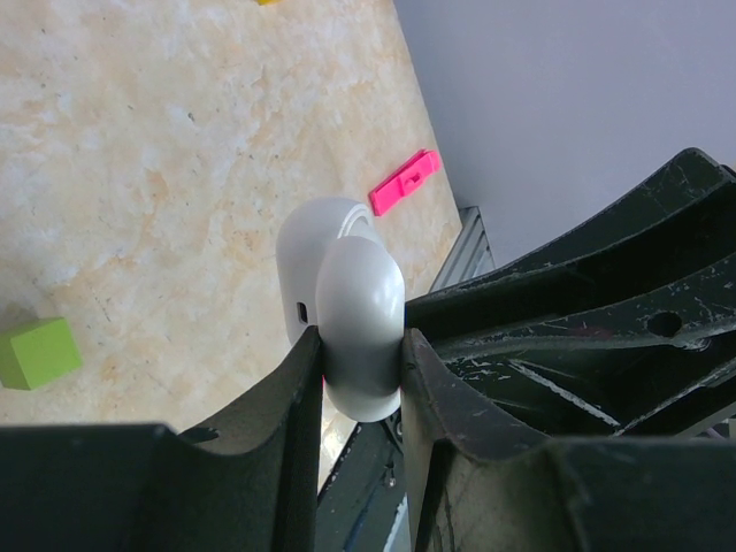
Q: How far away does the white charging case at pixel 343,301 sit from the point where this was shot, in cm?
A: 12.1cm
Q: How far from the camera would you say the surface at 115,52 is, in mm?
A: 286mm
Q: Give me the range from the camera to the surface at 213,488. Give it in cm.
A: 4.4cm
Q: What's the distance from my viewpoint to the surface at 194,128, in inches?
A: 13.0in
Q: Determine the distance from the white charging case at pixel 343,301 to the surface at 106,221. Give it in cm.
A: 21.1cm
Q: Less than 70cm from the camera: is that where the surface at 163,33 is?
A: yes
